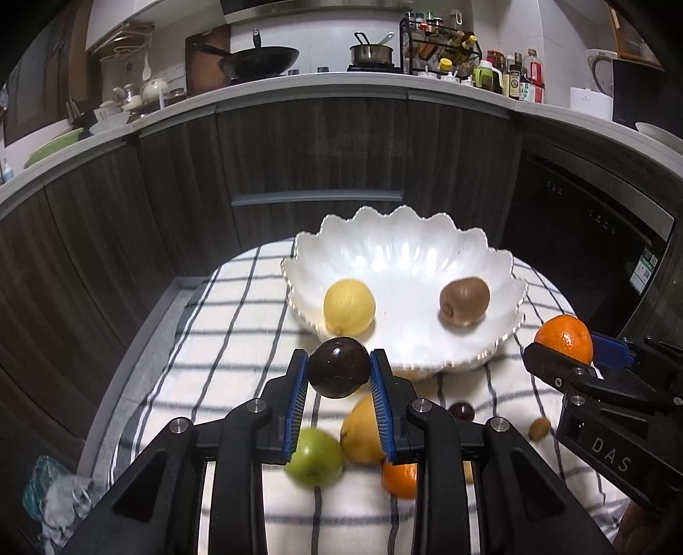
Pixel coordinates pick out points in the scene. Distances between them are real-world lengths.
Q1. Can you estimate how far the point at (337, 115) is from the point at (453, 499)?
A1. Roughly 833 millimeters in a straight line.

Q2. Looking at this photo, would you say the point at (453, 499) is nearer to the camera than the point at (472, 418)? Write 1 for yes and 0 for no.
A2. 1

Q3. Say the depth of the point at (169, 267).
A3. That's 1011 millimeters.

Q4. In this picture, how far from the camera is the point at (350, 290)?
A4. 265 millimeters from the camera.

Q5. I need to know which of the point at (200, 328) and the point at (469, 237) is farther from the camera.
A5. the point at (469, 237)

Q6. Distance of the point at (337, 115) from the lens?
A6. That's 651 millimeters.

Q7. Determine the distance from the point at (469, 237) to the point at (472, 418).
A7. Just about 259 millimeters.

